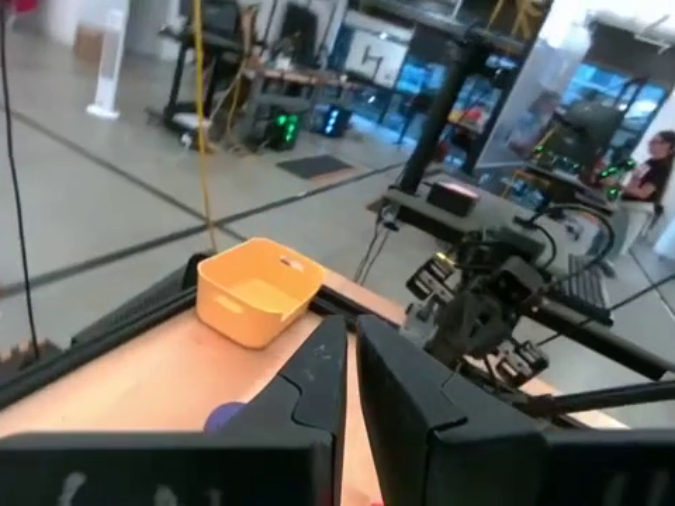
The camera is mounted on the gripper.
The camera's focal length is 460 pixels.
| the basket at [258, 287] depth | 77 cm. |
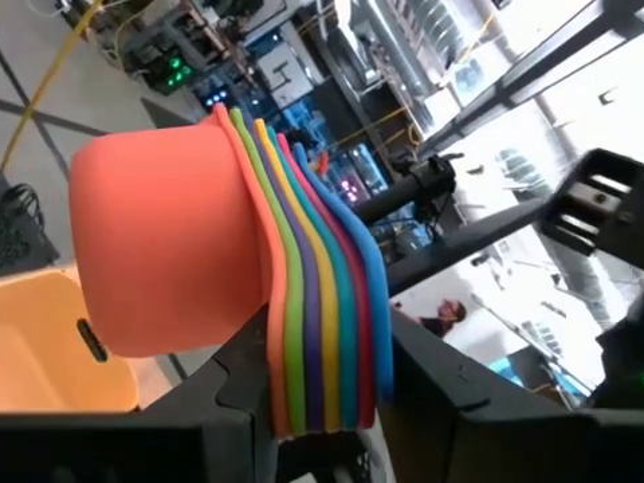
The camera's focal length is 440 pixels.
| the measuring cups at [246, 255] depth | 11 cm. |
